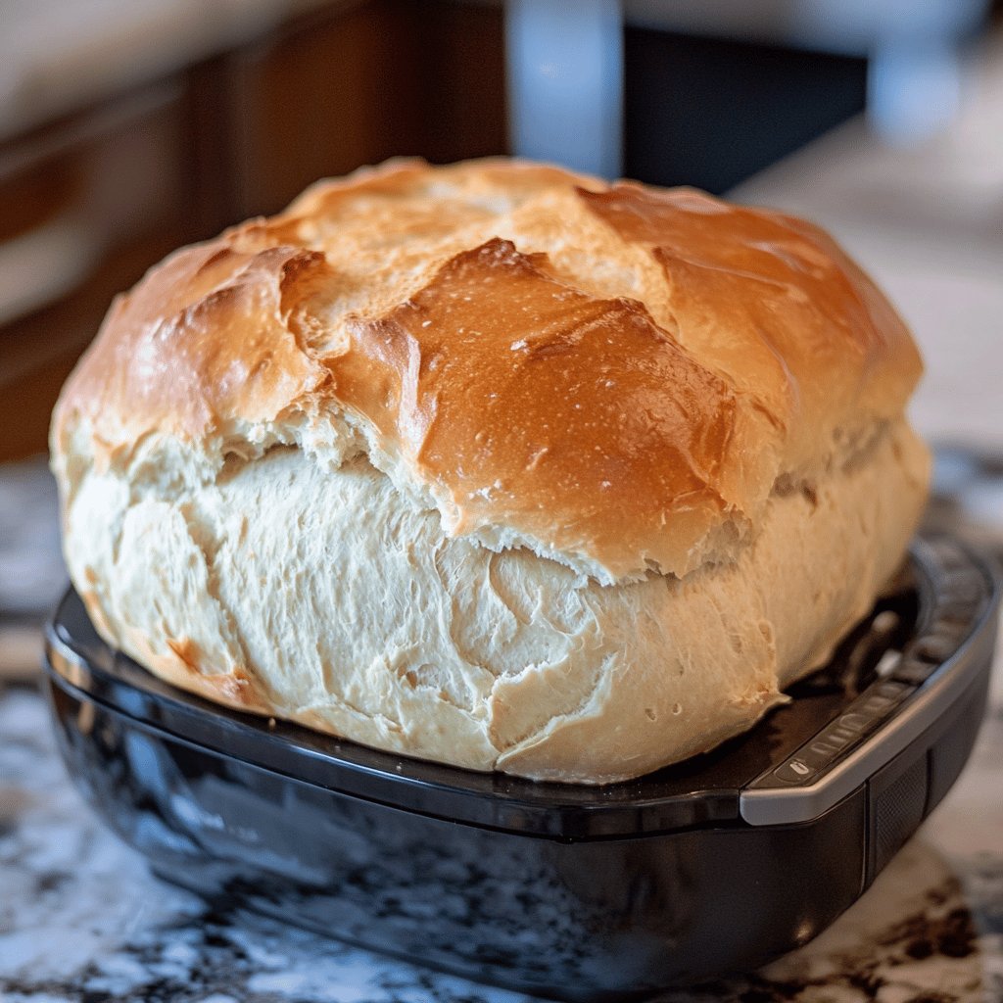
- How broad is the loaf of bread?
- Approximately 16.7 centimeters
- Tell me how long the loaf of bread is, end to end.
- Approximately 24.0 centimeters
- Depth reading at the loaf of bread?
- Approximately 60.0 centimeters
